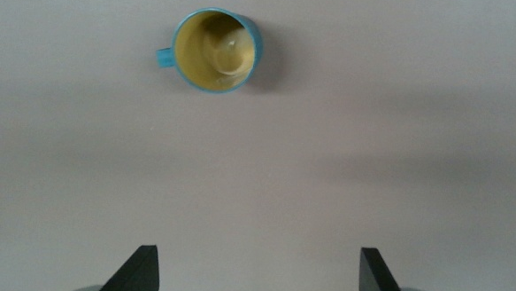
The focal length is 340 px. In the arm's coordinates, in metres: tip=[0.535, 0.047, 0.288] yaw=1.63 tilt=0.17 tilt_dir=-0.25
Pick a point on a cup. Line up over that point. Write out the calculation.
Cup: pixel (215, 51)
Going straight down, the gripper lands at: (286, 114)
Error right in the picture ≈ -0.086 m
Error up in the picture ≈ 0.080 m
Picture right, in the arm's axes = (cos(yaw), sin(yaw)) = (cos(1.63), sin(1.63)) = (-0.059, 0.998)
Picture up, in the arm's axes = (-sin(yaw), cos(yaw)) = (-0.998, -0.059)
Move = error right × picture right + error up × picture up = -0.086 × (-0.059, 0.998) + 0.080 × (-0.998, -0.059) = (-0.075, -0.091) m
Target = tip + move = (0.535, 0.047) + (-0.075, -0.091) = (0.460, -0.044) m
Length of the move = √((-0.075)² + (-0.091)²) = 0.118 m
Lined up before the move (within 0.02 m)? 0.118 ≥ 0.02, so no
